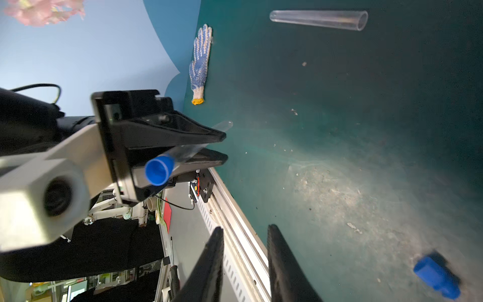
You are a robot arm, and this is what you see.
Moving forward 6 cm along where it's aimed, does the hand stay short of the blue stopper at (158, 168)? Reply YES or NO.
NO

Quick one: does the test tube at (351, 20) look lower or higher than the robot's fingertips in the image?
higher

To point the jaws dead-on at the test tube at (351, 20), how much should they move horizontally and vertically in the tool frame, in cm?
right: 11.8 cm, up: 11.5 cm

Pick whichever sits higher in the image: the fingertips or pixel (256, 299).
the fingertips

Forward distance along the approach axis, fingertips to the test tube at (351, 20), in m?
about 0.158 m

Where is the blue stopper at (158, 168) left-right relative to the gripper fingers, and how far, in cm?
left: 5.6 cm

